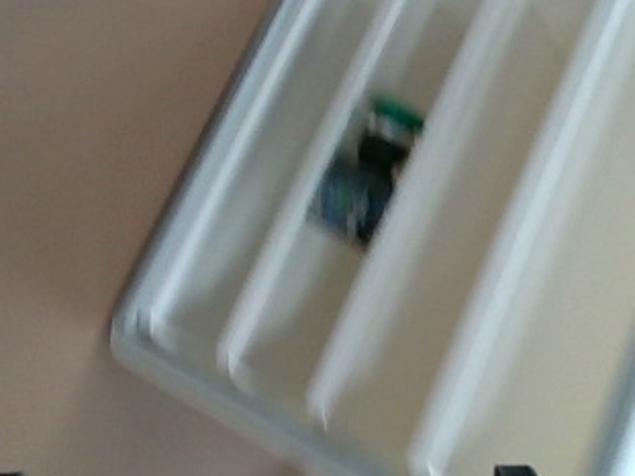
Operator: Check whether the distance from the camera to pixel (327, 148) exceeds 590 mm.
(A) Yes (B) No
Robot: B
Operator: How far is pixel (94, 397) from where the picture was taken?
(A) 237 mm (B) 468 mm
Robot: B
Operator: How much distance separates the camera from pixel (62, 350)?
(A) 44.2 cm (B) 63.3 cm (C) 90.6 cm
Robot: A
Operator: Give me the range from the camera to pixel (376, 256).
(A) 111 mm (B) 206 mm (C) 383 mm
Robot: C
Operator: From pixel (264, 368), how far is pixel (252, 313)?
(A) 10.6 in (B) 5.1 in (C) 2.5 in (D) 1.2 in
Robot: D
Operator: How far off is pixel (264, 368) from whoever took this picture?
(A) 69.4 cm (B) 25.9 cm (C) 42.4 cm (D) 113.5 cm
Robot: C
